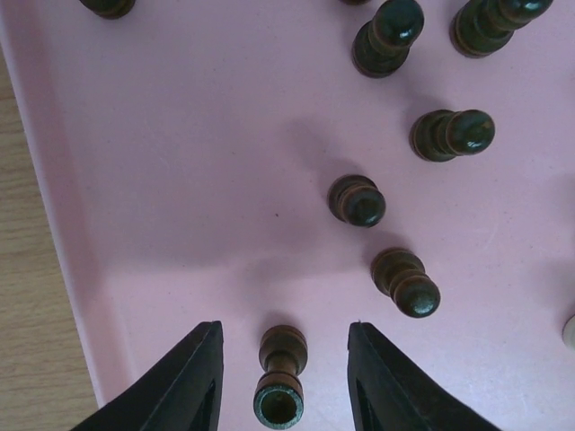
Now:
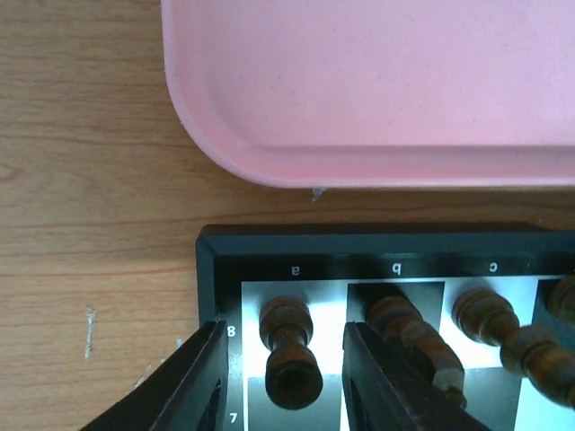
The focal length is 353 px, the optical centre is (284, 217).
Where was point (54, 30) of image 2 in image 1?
[37, 410]
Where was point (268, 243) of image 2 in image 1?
out of view
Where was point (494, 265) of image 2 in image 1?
out of view
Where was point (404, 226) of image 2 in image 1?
out of view
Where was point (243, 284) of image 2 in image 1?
out of view
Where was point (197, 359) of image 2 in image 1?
on the gripper
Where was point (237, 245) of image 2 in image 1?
out of view
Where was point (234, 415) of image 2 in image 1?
out of view
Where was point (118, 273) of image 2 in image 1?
out of view
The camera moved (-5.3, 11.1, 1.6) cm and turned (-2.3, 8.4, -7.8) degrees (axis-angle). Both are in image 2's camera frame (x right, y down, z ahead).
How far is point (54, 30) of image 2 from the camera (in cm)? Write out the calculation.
Same point in image 1: (37, 410)
Lens distortion: small
Corrected for the turn = (37, 410) rotated by (2.3, -8.4, 7.8) degrees = (-70, 373)
Disparity in y = 373 - 30 = 343 px
Pixels from centre = 373 - 217 = 156 px
Depth = (focal length * move down - pixels from centre * move ahead) / disparity = (353 * 11.1 - 156 * 1.6) / 343 = (3918.3 - 249.6) / 343 = 3668.7 / 343 = 10.7 cm
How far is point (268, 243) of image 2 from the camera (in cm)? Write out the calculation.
Same point in image 1: out of view, so can't triangulate
Depth ≈ 10.5 cm
